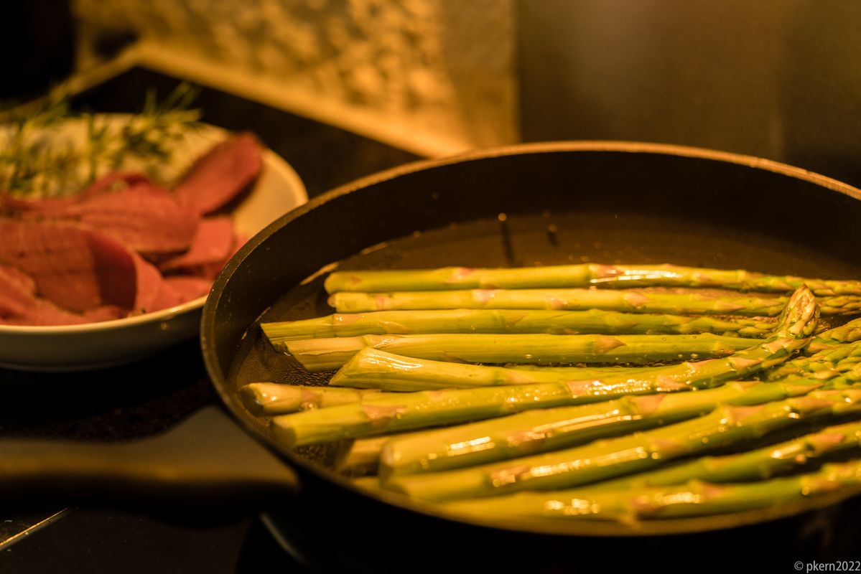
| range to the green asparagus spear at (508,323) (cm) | 45 |
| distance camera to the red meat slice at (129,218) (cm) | 52 |
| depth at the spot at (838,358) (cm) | 43 |
